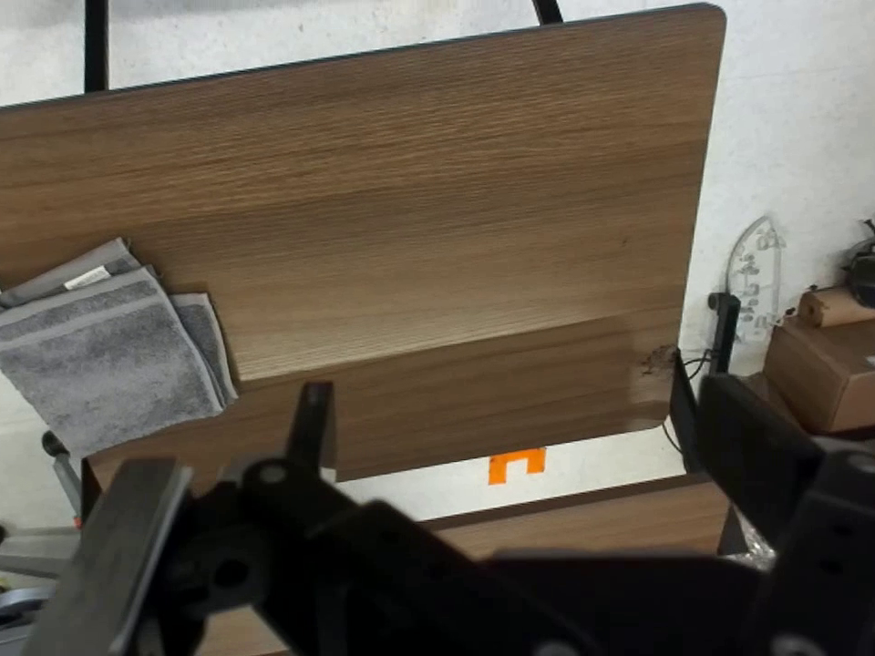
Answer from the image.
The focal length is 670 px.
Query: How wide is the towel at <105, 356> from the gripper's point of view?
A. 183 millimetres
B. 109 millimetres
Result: A
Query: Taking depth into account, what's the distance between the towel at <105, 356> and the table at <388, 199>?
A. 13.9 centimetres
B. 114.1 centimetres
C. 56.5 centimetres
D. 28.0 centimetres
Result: D
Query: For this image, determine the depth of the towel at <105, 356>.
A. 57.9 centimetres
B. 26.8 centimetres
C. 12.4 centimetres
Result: A
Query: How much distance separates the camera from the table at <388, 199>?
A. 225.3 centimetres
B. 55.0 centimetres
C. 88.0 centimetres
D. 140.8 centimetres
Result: B
